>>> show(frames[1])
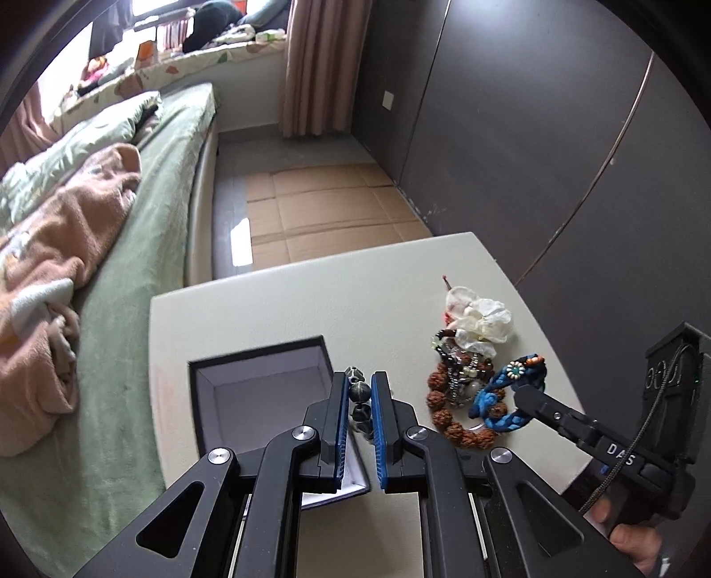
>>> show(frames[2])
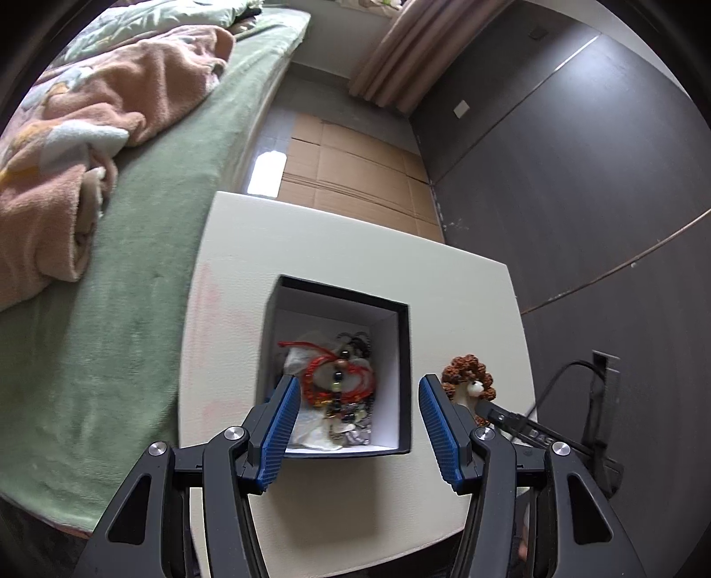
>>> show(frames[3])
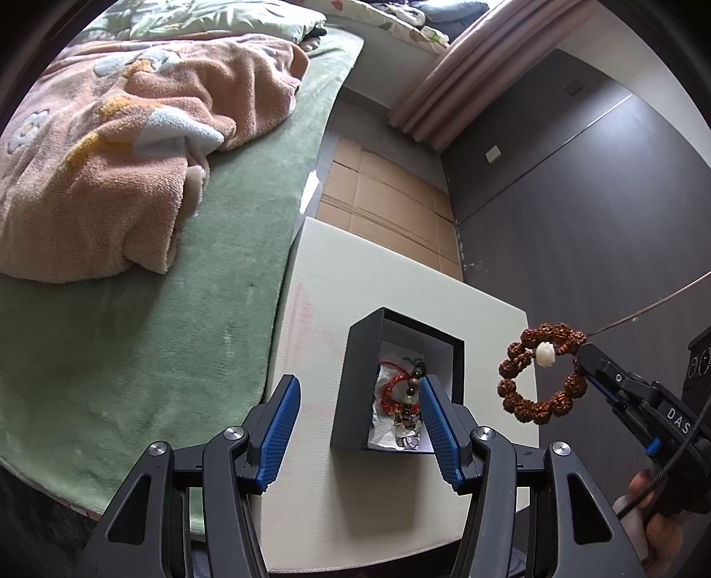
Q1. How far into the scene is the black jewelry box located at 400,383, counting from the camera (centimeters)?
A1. 23.6

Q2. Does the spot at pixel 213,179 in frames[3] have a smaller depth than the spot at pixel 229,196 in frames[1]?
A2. yes

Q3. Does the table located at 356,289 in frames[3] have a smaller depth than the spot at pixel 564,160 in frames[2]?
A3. yes

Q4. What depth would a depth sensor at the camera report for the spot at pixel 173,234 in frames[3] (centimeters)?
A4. 20.2

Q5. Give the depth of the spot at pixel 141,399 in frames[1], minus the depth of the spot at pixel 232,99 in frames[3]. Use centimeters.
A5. -5.1

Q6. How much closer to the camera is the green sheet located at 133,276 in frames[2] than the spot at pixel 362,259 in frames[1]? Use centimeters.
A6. 14.5

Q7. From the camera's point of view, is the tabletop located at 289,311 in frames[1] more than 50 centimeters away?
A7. no

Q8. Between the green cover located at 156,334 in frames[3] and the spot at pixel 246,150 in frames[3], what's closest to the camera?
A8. green cover located at 156,334 in frames[3]

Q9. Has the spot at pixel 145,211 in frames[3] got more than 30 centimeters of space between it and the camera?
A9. no

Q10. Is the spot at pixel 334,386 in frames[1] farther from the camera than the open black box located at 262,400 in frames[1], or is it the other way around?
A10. open black box located at 262,400 in frames[1]

